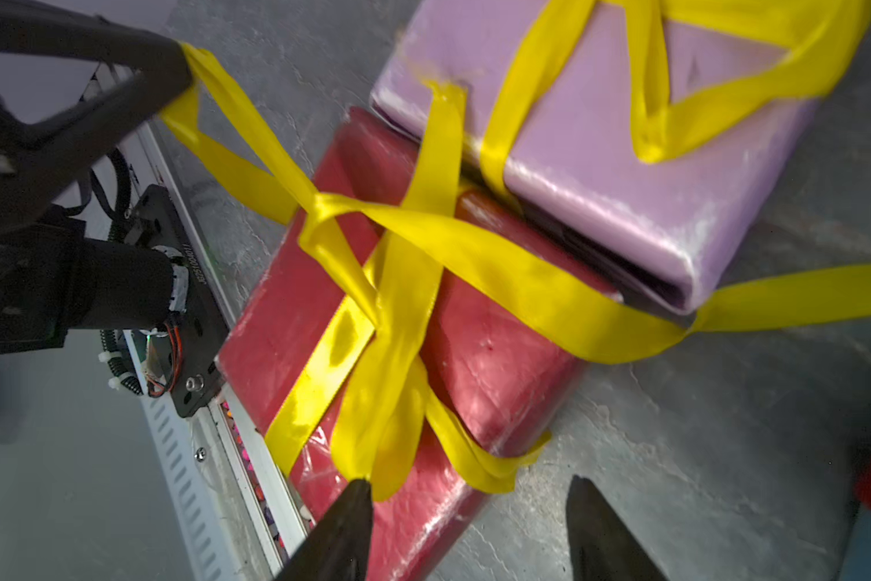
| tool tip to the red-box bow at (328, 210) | 9.4 centimetres. |
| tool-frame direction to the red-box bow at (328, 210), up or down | Up. |
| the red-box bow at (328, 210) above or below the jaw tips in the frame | Above. |
